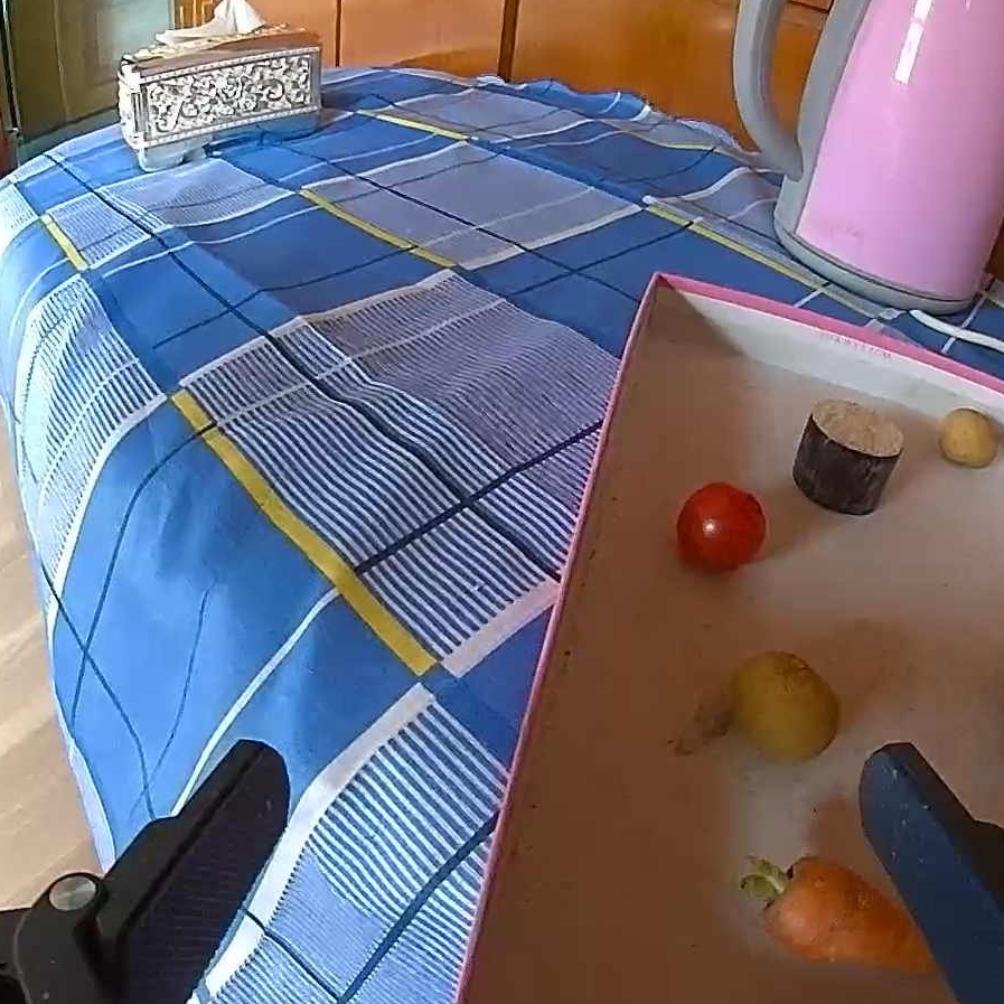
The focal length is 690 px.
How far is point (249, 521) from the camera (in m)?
0.195
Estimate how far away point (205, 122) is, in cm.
41.3
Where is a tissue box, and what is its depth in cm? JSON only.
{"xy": [188, 93], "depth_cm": 38.5}
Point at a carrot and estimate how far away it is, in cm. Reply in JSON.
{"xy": [823, 911], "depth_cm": 11.7}
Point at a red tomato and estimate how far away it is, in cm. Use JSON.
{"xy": [723, 517], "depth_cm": 18.8}
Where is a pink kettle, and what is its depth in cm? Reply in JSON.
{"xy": [898, 163], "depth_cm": 30.1}
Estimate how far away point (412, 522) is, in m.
0.199
